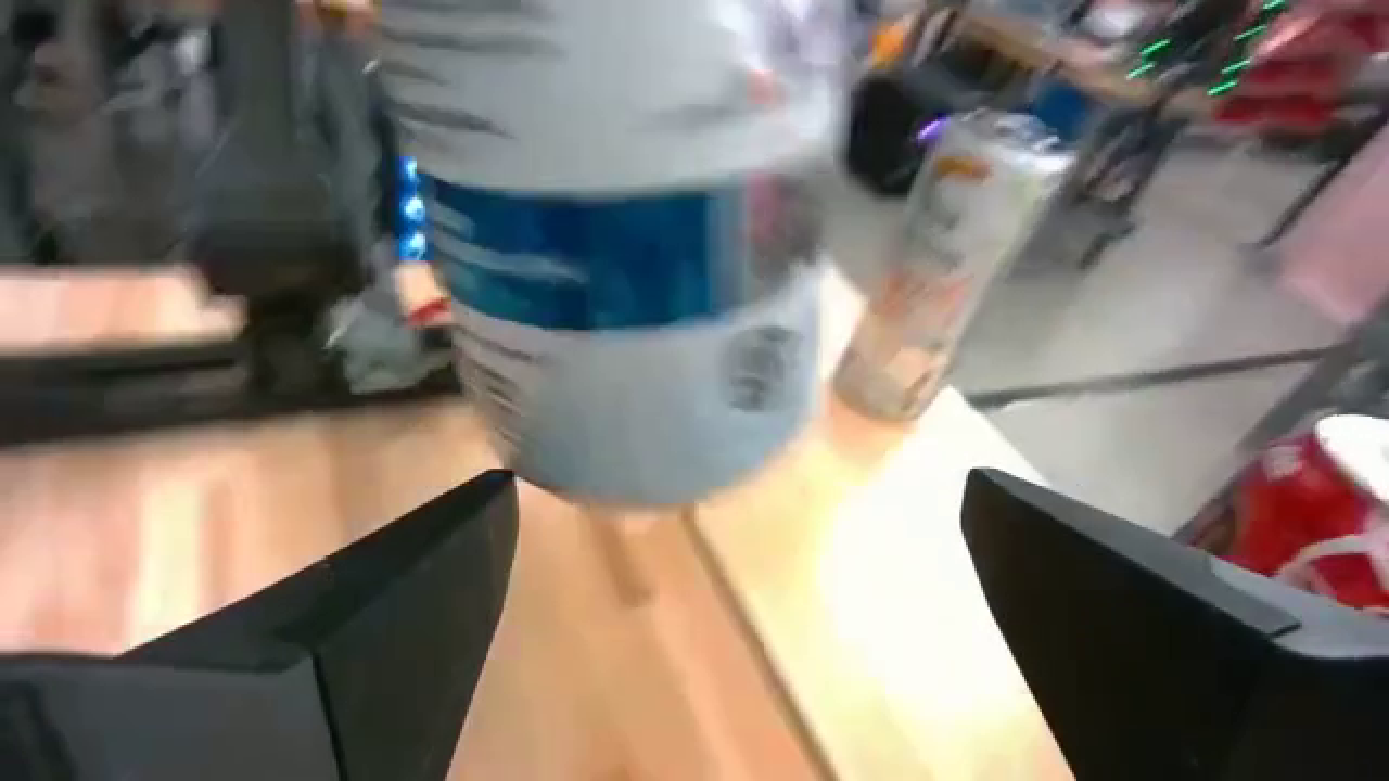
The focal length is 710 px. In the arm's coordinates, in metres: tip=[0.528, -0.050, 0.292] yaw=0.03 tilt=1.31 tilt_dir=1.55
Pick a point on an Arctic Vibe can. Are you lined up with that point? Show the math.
Arctic Vibe can: at (619, 122)
Spot straight below the gripper: (759, 505)
Offset right in the image ≈ -0.029 m
Offset up in the image ≈ -0.004 m
Image right, in the arm's axes = (cos(yaw), sin(yaw)) = (cos(0.03), sin(0.03)) = (1.000, 0.030)
Image up, in the arm's axes = (-sin(yaw), cos(yaw)) = (-0.030, 1.000)
Move = offset right × image right + offset up × image up = -0.029 × (1.000, 0.030) + (-0.004) × (-0.030, 1.000) = (-0.029, -0.005) m
New position = tip + move = (0.528, -0.050) + (-0.029, -0.005) = (0.499, -0.055) m
Distance to move = √((-0.029)² + (-0.005)²) = 0.029 m
Lined up (within 0.02 m)? 0.029 ≥ 0.02, so no
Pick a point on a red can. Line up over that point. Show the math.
Red can: at (1314, 487)
Spot straight below the gripper: (759, 505)
Offset right in the image ≈ 0.186 m
Offset up in the image ≈ 0.075 m
Image right, in the arm's axes = (cos(yaw), sin(yaw)) = (cos(0.03), sin(0.03)) = (1.000, 0.030)
Image up, in the arm's axes = (-sin(yaw), cos(yaw)) = (-0.030, 1.000)
Move = offset right × image right + offset up × image up = 0.186 × (1.000, 0.030) + 0.075 × (-0.030, 1.000) = (0.184, 0.081) m
New position = tip + move = (0.528, -0.050) + (0.184, 0.081) = (0.712, 0.031) m
Distance to move = √(0.184² + 0.081²) = 0.201 m
Lined up before moving (within 0.02 m)? 0.201 ≥ 0.02, so no
